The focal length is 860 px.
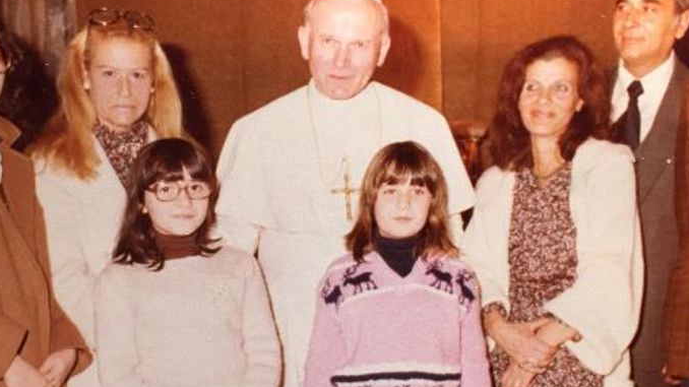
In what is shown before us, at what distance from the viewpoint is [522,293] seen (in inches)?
106

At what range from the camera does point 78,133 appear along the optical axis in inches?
103

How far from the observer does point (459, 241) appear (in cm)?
278

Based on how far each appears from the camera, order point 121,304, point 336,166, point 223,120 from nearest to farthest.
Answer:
point 121,304 → point 336,166 → point 223,120

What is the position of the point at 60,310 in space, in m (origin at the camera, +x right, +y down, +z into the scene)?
(-0.87, 0.36, 2.57)

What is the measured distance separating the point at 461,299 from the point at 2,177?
54.6 inches

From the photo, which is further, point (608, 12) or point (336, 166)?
point (608, 12)

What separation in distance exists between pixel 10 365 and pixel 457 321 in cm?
129

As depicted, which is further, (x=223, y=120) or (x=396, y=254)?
(x=223, y=120)

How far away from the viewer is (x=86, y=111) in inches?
104

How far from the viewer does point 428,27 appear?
4849 millimetres

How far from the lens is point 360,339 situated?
8.10ft

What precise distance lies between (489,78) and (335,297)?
9.26 feet

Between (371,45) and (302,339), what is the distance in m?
0.97

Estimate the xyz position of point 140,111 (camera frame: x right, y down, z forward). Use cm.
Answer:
(-63, -26, 265)

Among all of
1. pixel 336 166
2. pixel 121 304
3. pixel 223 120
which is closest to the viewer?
pixel 121 304

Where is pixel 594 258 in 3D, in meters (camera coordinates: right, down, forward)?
(0.74, 0.19, 2.61)

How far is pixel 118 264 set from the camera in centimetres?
244

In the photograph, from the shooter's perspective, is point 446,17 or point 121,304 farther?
point 446,17

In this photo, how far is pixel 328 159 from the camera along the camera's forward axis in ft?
9.40

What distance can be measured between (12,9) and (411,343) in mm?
2753

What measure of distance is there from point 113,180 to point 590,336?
153 cm

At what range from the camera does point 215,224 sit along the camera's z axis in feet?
9.00
